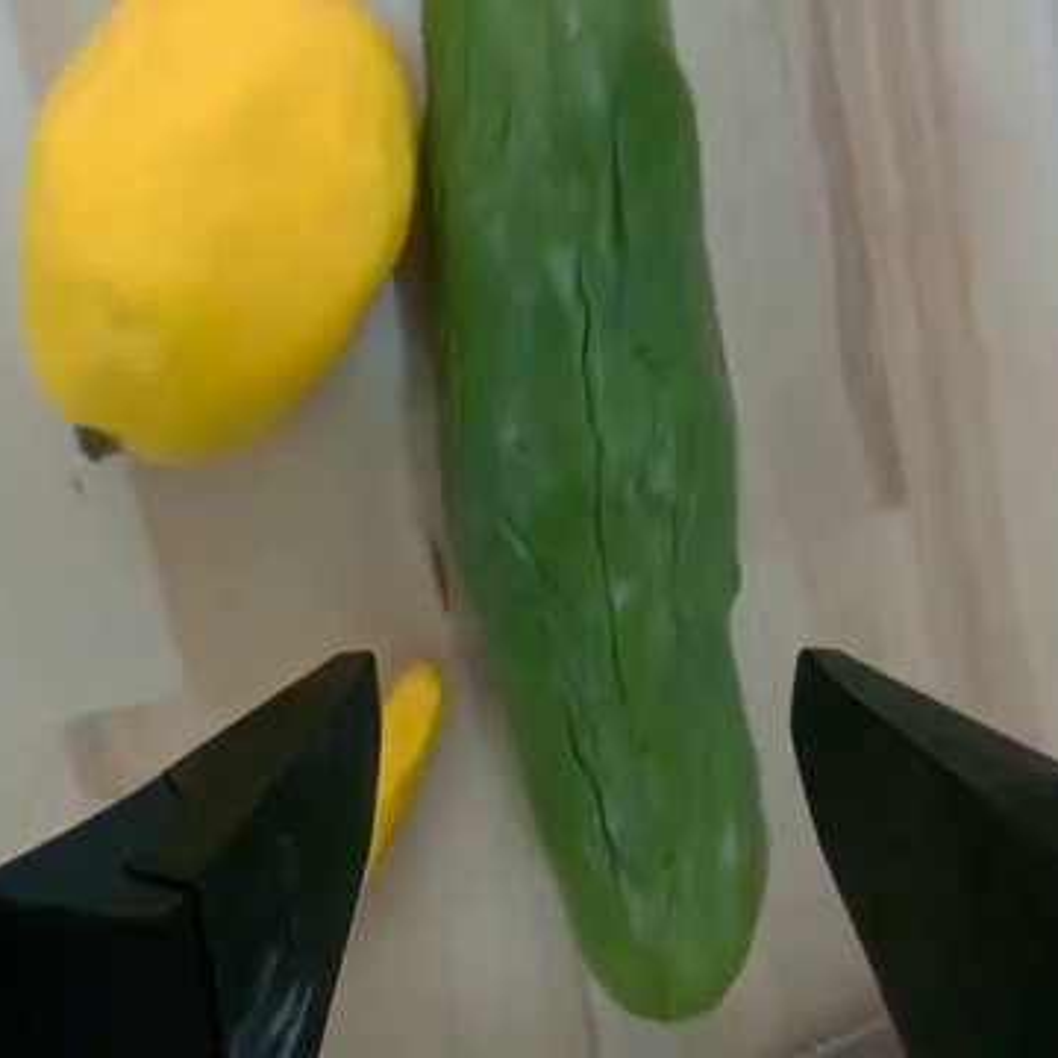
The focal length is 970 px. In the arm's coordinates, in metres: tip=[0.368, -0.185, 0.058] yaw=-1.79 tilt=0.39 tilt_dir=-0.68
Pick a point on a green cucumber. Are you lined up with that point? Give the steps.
Green cucumber: at (595, 504)
Spot straight below the gripper: (537, 661)
Error right in the image ~ 0.007 m
Error up in the image ~ 0.023 m
Image right, in the arm's axes = (cos(yaw), sin(yaw)) = (cos(-1.79), sin(-1.79)) = (-0.217, -0.976)
Image up, in the arm's axes = (-sin(yaw), cos(yaw)) = (0.976, -0.217)
Move = error right * image right + error up * image up = 0.007 * (-0.217, -0.976) + 0.023 * (0.976, -0.217) = (0.021, -0.012) m
Target = tip + move = (0.368, -0.185) + (0.021, -0.012) = (0.389, -0.197) m
Distance to move = sqrt(0.021**2 + (-0.012)**2) = 0.024 m
Lined up (within 0.02 m)? 0.024 >= 0.02, so no
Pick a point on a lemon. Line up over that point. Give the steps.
Lemon: at (221, 218)
Spot straight below the gripper: (537, 661)
Error right in the image ~ -0.042 m
Error up in the image ~ 0.056 m
Image right, in the arm's axes = (cos(yaw), sin(yaw)) = (cos(-1.79), sin(-1.79)) = (-0.217, -0.976)
Image up, in the arm's axes = (-sin(yaw), cos(yaw)) = (0.976, -0.217)
Move = error right * image right + error up * image up = -0.042 * (-0.217, -0.976) + 0.056 * (0.976, -0.217) = (0.064, 0.029) m
Target = tip + move = (0.368, -0.185) + (0.064, 0.029) = (0.432, -0.156) m
Distance to move = sqrt(0.064**2 + 0.029**2) = 0.070 m
Lined up before the move (within 0.02 m)? 0.070 >= 0.02, so no
